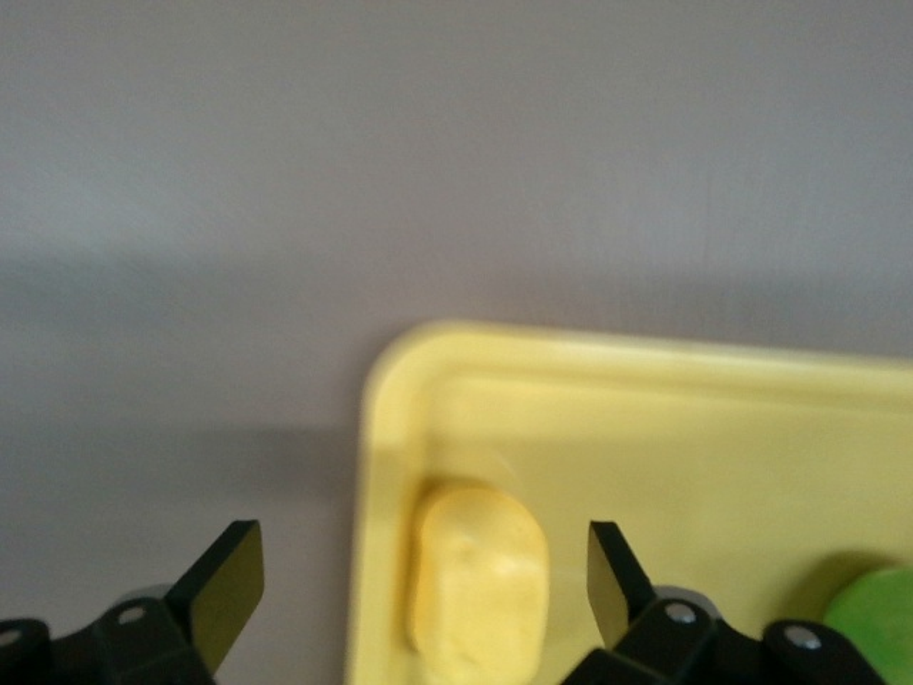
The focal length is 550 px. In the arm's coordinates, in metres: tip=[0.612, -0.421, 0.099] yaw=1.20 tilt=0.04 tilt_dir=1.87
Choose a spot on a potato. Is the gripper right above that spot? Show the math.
Potato: at (480, 582)
Spot straight below the gripper: (433, 464)
Gap right in the image ≈ 0.019 m
Gap up in the image ≈ -0.044 m
Image right, in the arm's axes = (cos(yaw), sin(yaw)) = (cos(1.20), sin(1.20)) = (0.362, 0.932)
Image up, in the arm's axes = (-sin(yaw), cos(yaw)) = (-0.932, 0.362)
Move = gap right × image right + gap up × image up = 0.019 × (0.362, 0.932) + (-0.044) × (-0.932, 0.362) = (0.048, 0.002) m
Goal = tip + move = (0.612, -0.421) + (0.048, 0.002) = (0.660, -0.419) m
Length of the move = √(0.048² + 0.002²) = 0.048 m
Lined up (within 0.02 m)? 0.048 ≥ 0.02, so no
